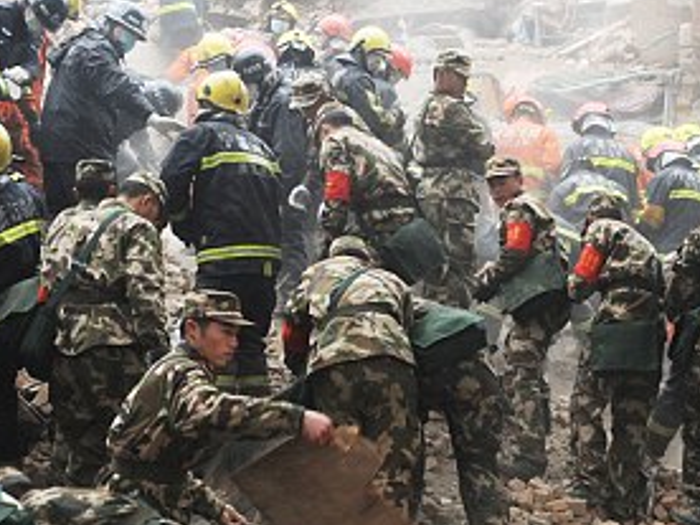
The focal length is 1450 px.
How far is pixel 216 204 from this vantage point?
304 inches

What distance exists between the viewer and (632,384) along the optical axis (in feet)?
24.7

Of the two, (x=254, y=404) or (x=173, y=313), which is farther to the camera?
(x=173, y=313)

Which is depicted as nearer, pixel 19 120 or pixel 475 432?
pixel 475 432

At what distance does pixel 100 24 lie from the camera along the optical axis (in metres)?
9.44

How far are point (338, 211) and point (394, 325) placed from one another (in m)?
1.70

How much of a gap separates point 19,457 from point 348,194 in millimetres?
2182

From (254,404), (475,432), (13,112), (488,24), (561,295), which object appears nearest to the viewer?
(254,404)

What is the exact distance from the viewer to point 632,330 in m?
7.45

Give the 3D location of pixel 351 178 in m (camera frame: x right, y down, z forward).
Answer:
(0.01, -0.45, 7.91)

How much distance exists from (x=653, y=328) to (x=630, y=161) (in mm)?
3237

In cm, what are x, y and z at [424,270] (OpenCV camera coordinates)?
(41, 4, 794)

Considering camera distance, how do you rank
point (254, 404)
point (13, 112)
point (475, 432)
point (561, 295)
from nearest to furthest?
point (254, 404) → point (475, 432) → point (561, 295) → point (13, 112)

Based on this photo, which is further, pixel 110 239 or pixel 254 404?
pixel 110 239

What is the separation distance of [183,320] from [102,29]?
14.4 feet

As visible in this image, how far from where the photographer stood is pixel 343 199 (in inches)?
311

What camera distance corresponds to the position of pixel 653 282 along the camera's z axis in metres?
7.59

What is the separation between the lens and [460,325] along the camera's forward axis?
649 cm

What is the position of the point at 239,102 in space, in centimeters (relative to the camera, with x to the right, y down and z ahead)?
(-59, -87, 799)

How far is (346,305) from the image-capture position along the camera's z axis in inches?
250

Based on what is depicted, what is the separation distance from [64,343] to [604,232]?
9.52 feet

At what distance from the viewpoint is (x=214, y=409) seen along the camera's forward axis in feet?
16.9

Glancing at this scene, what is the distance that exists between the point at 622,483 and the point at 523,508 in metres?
0.54
